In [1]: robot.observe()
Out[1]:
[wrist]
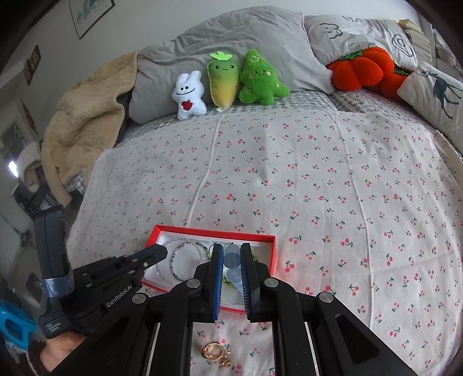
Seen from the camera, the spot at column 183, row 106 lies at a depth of 0.54 m.
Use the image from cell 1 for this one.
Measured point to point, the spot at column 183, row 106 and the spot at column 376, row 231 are 0.64 m apart.
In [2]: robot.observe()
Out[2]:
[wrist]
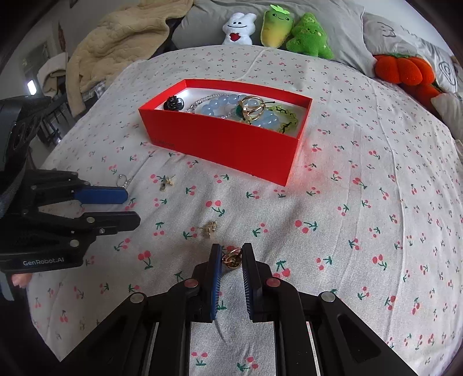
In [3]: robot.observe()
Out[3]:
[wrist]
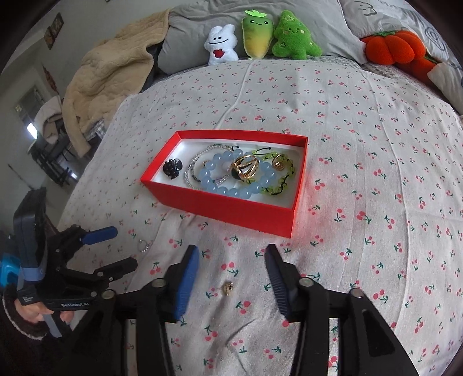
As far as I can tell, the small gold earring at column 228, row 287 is 0.16 m from the camera.
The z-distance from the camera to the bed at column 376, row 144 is 0.19 m.
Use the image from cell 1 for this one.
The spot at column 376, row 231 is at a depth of 0.20 m.
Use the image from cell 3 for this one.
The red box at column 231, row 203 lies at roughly 0.15 m from the camera.
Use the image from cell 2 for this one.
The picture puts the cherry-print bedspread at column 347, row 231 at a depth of 0.13 m.
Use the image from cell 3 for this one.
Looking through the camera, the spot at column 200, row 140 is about 0.23 m away.
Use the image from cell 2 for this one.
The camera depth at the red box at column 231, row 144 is 0.15 m.
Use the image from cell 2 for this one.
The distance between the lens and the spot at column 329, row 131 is 0.20 m.
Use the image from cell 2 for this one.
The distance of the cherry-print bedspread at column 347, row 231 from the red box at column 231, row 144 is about 0.13 m.
